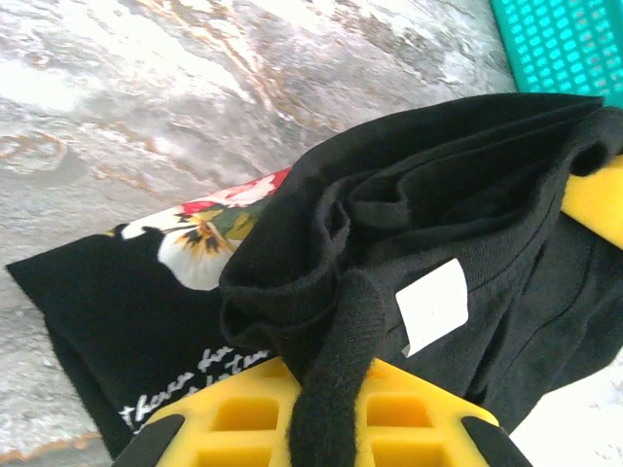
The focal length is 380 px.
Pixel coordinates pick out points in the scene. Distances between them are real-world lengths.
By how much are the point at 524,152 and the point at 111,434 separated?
18.2cm

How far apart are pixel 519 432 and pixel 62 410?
0.302m

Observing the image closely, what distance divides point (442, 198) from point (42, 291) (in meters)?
0.150

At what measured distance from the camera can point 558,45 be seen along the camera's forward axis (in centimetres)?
34.2

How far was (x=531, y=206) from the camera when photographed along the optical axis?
128mm

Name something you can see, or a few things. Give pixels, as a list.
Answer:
- white label (430, 305)

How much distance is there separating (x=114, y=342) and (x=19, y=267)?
0.149 feet

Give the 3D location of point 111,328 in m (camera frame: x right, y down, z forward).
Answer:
(-0.073, 0.034, 0.135)

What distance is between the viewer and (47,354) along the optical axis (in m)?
0.138

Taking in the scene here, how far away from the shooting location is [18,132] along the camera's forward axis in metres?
0.145

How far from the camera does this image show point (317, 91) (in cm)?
23.7

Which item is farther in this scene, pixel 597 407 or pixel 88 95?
pixel 597 407

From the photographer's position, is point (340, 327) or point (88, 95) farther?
point (88, 95)

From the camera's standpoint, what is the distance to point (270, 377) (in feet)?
0.254

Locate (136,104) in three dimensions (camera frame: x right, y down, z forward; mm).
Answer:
(-82, -59, 173)

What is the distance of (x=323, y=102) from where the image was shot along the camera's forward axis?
238 mm

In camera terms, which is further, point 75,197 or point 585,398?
point 585,398

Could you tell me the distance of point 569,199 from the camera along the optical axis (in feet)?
0.487
